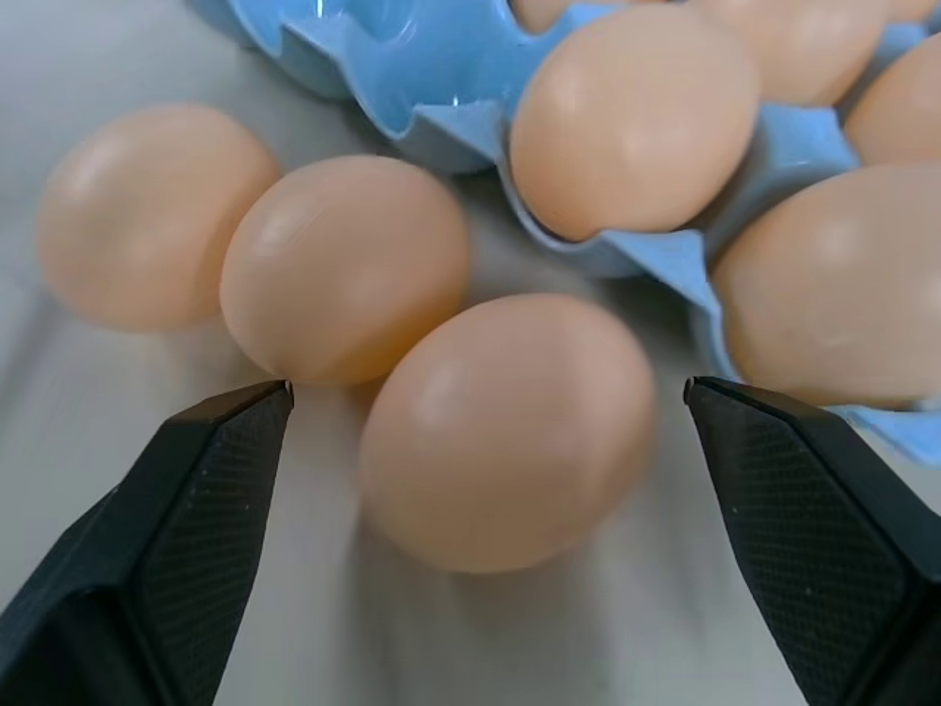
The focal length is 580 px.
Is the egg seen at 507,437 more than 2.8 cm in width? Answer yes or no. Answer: Yes
